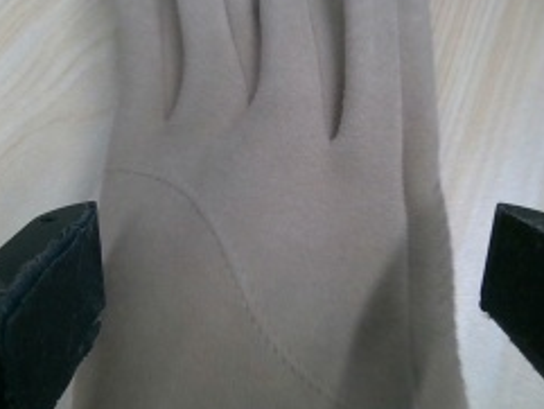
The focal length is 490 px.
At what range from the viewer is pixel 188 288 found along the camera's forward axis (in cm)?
12.0

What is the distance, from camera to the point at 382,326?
0.122 metres

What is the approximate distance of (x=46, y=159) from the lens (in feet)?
0.470

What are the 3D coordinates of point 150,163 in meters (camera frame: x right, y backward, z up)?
(-0.034, -0.136, 0.011)

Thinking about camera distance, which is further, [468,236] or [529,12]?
[529,12]

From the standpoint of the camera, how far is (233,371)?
4.40 inches

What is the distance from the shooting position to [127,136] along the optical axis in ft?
0.468

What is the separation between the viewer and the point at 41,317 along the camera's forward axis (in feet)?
0.230

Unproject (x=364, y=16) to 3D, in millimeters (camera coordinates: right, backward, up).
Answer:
(31, -166, 63)

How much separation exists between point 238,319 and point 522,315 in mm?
61

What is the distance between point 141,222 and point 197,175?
21 millimetres

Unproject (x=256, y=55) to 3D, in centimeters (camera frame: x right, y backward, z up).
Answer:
(-0.6, -16.3, 5.0)

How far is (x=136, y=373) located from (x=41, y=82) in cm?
9.9

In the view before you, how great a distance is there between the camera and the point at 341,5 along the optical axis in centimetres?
17.1

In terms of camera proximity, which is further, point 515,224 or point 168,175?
point 168,175

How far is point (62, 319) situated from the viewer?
0.253 ft

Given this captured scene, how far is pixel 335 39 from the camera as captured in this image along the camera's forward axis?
0.547ft

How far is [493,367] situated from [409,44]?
4.19 inches

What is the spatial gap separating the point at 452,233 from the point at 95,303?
0.343 feet

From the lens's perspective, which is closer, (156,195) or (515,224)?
(515,224)

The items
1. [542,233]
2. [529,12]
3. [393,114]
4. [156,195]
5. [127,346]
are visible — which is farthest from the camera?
[529,12]

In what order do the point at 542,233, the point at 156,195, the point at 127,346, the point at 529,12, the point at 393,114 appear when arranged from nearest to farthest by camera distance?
the point at 542,233 < the point at 127,346 < the point at 156,195 < the point at 393,114 < the point at 529,12

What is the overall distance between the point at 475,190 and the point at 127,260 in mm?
108
